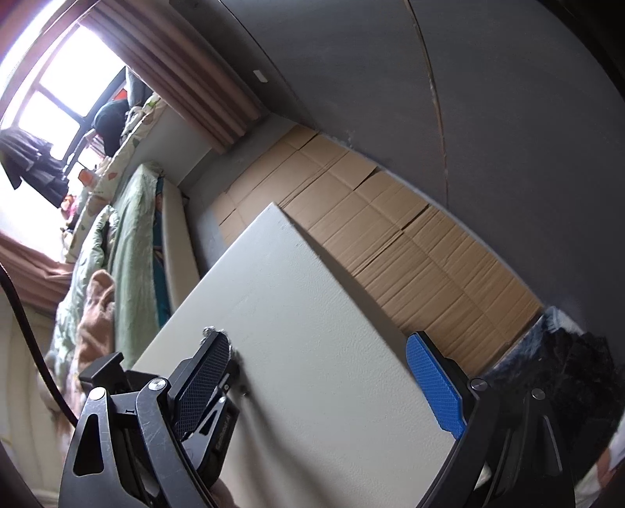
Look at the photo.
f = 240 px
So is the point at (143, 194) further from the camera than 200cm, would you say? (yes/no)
No

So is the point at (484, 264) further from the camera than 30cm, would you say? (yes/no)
Yes

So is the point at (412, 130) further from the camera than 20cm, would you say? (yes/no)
Yes

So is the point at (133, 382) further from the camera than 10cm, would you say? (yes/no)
Yes

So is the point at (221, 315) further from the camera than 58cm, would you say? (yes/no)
No

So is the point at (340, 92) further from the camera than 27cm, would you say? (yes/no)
Yes

